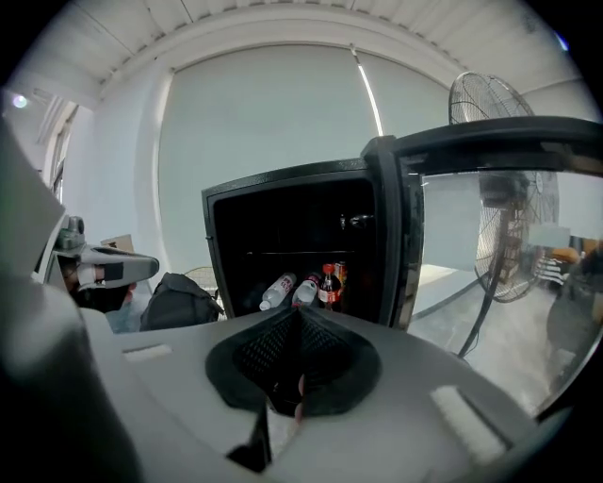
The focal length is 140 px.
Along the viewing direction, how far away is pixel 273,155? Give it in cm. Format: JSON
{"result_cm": 83.9}
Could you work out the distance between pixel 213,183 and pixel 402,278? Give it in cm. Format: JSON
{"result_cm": 109.6}
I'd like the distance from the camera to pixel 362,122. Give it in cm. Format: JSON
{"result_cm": 79.8}
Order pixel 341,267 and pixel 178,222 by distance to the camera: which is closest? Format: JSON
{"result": "pixel 341,267"}
